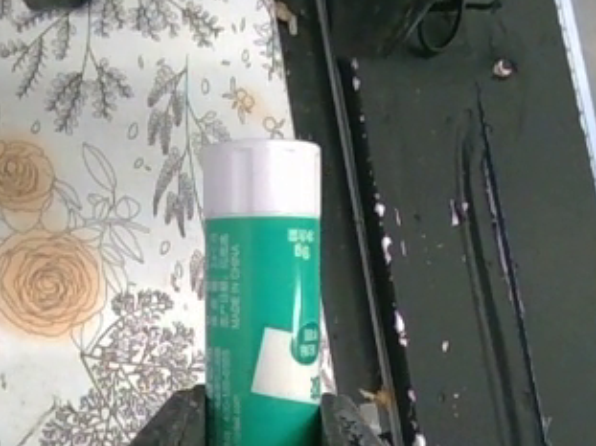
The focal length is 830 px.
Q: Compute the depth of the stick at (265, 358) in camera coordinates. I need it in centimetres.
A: 12.8
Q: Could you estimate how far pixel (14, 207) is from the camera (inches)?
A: 11.9
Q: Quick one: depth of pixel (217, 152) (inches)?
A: 5.2
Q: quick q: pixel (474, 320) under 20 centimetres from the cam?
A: No
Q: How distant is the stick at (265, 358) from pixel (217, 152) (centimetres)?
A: 3.4
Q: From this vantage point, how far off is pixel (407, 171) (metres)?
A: 0.367
